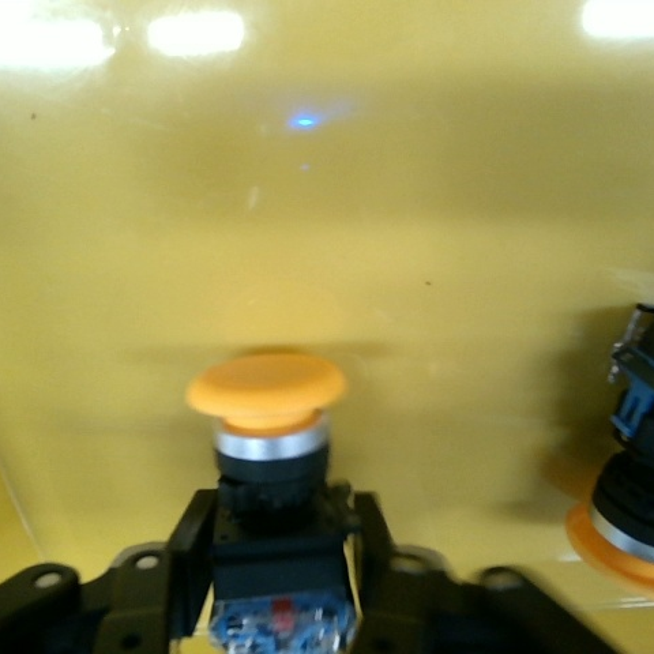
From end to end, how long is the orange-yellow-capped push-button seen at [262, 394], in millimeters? I'd say 39 mm.
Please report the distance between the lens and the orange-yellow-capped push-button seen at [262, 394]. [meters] It's 0.130 m away.
